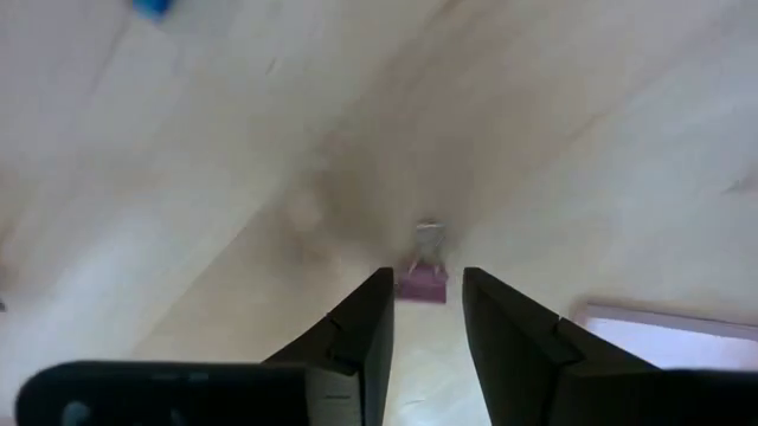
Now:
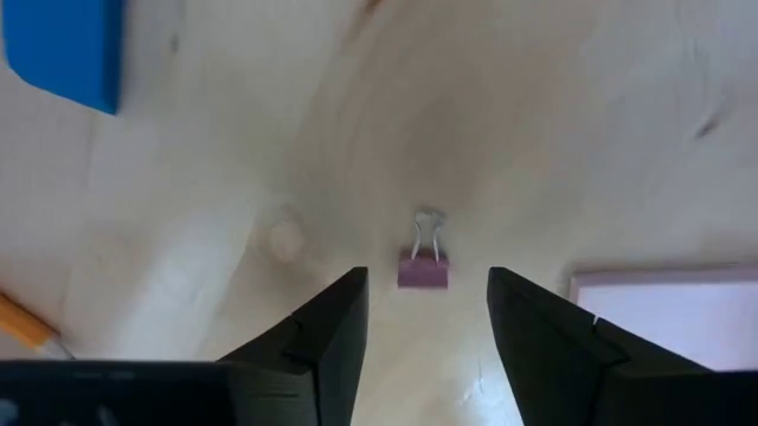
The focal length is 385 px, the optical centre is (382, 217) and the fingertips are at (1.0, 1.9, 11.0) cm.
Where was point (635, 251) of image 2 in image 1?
[647, 290]
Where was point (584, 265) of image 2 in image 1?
[595, 298]
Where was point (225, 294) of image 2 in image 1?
[217, 258]
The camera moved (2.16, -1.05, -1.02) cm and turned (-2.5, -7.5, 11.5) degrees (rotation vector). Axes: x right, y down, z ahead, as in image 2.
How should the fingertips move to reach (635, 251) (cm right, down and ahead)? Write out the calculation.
Same point in image 1: (647, 290)
Lens distortion: small
Without the rotation = (647, 290) rotated by (2.5, 7.5, -11.5) degrees = (736, 215)
Shift in x = 736 - 635 = 101 px
Pixels from centre = 736 - 382 = 354 px
Depth = (focal length * move right - pixels from centre * move ahead) / shift = (385 * 2.16 - 354 * (-1.02)) / 101 = (831.6 - (-361.08)) / 101 = 1192.68 / 101 = 11.8 cm
Right of the camera = (x - centre x) * depth / focal length = (635 - 382) * 11.8 / 385 = 7.8 cm
Down from the camera = (y - centre y) * depth / focal length = (251 - 217) * 11.8 / 385 = 1.0 cm
From the fingertips = (right, down, depth) - fingertips = (7.8, 1.0, 11.8) - (1.0, 1.9, 11.0) = (6.8, -0.9, 0.8) cm
Between the fingers? no
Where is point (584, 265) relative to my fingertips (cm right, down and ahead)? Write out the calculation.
Same point in image 1: (595, 298)
Lens distortion: small
Without the rotation = (595, 298) rotated by (2.5, 7.5, -11.5) degrees = (676, 234)
Shift in x = 676 - 584 = 92 px
Pixels from centre = 676 - 382 = 294 px
Depth = (focal length * move right - pixels from centre * move ahead) / shift = (385 * 2.16 - 294 * (-1.02)) / 92 = (831.6 - (-299.88)) / 92 = 1131.48 / 92 = 12.3 cm
Right of the camera = (x - centre x) * depth / focal length = (584 - 382) * 12.3 / 385 = 6.5 cm
Down from the camera = (y - centre y) * depth / focal length = (265 - 217) * 12.3 / 385 = 1.5 cm
From the fingertips = (right, down, depth) - fingertips = (6.5, 1.5, 12.3) - (1.0, 1.9, 11.0) = (5.5, -0.4, 1.3) cm
Between the fingers? no
